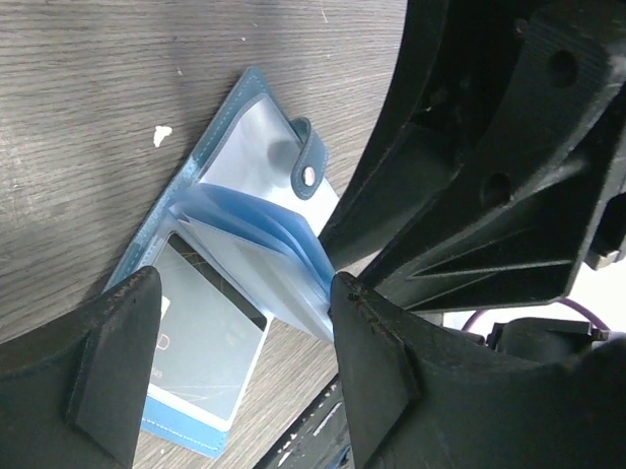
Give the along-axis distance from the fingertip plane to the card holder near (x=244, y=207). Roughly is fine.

Estimated 2 centimeters.

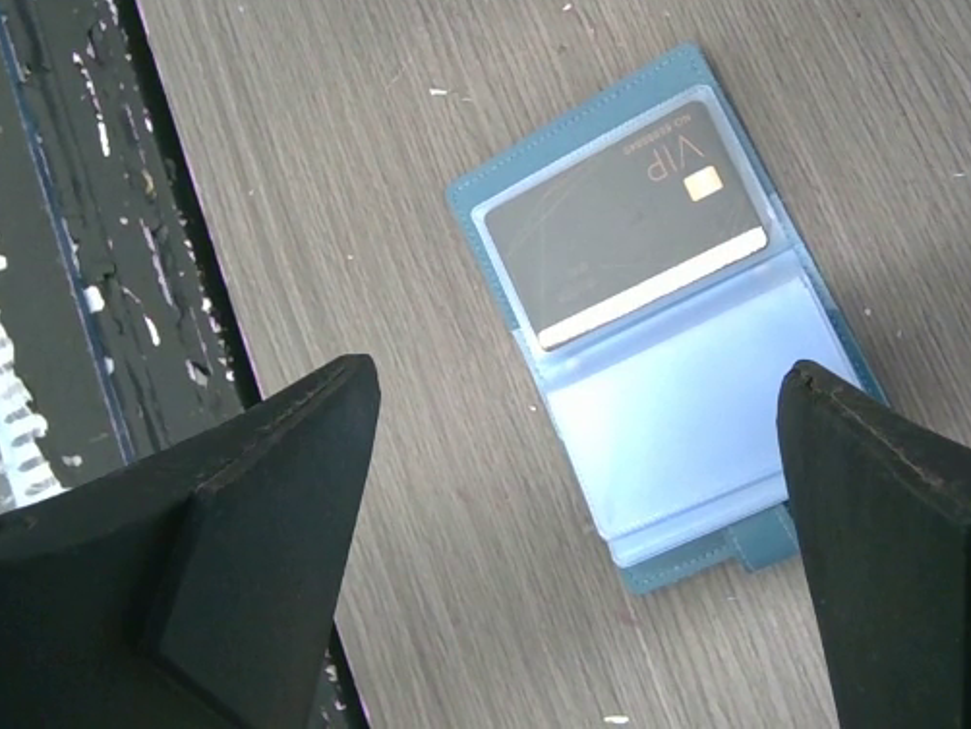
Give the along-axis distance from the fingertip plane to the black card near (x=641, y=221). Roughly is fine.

Estimated 11 centimeters.

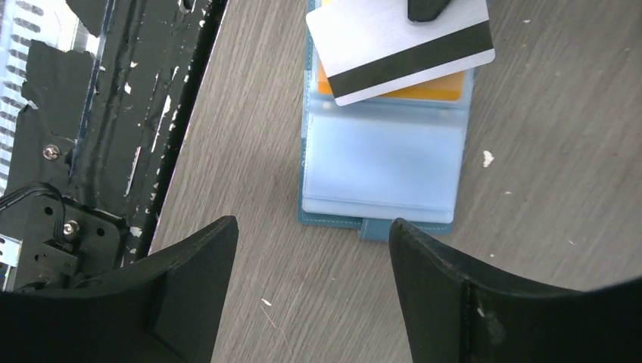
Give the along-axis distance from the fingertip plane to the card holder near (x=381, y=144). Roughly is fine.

Estimated 7 centimeters.

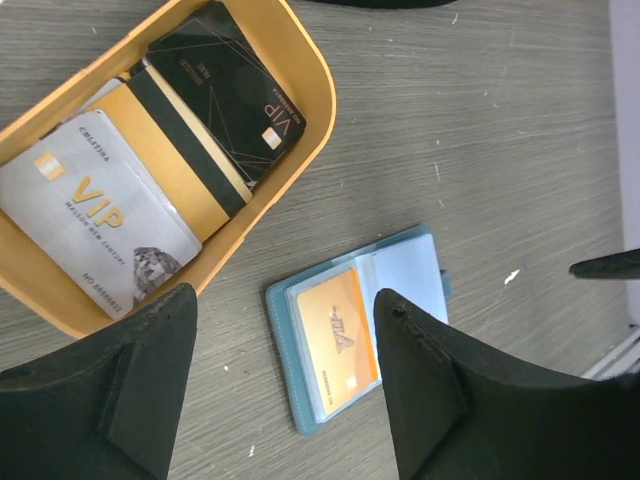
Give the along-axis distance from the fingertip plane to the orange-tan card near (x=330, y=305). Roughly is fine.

Estimated 7 centimeters.

